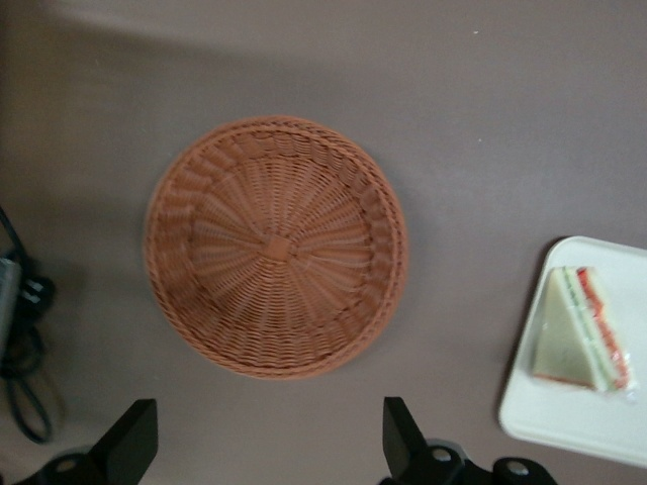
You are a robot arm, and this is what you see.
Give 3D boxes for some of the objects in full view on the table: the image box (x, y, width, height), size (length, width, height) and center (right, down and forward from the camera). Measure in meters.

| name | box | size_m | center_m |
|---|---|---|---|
| brown wicker basket | [145, 116, 262, 263] | [0.285, 0.280, 0.060] | [-0.054, 0.010, 0.458] |

